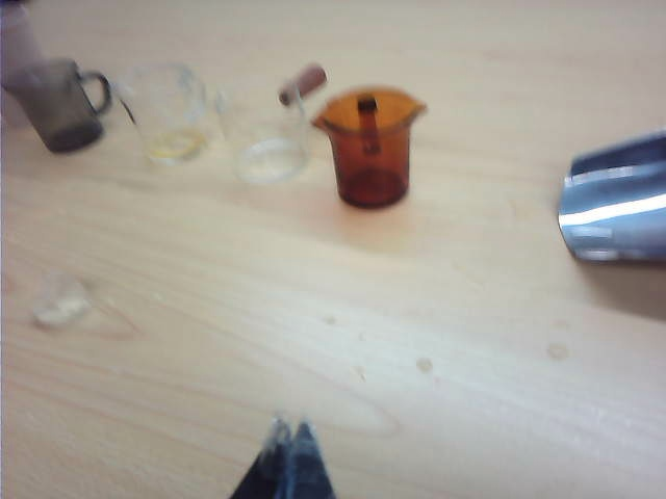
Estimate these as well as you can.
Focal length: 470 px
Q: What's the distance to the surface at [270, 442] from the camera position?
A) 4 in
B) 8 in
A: B
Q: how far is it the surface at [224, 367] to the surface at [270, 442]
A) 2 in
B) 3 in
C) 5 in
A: A
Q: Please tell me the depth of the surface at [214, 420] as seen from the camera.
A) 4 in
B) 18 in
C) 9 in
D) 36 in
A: C
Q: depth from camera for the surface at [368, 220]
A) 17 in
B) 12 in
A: B
